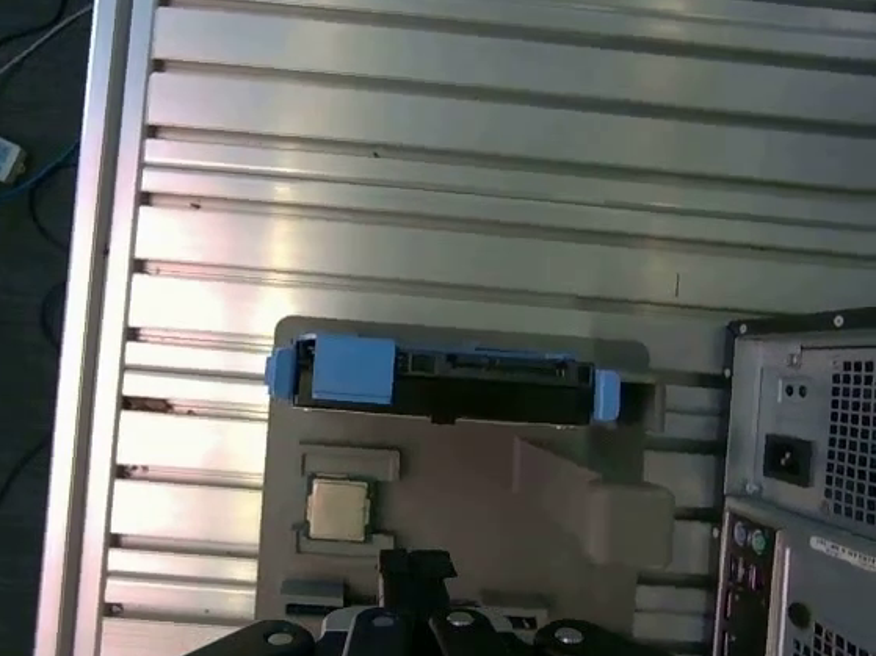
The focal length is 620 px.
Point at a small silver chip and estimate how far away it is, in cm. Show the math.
Position in the image: (337, 511)
Edge pixels: (306, 509), (369, 509)
Size in pixels = 369 - 306 = 63 px
True size ≈ 3.4 cm
Depth = focal length * true size / size in pixels = 620 * 3.4 / 63 = 33.5 cm
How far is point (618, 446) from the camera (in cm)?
36.1
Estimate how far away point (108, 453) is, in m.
0.358
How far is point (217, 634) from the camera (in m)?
0.357
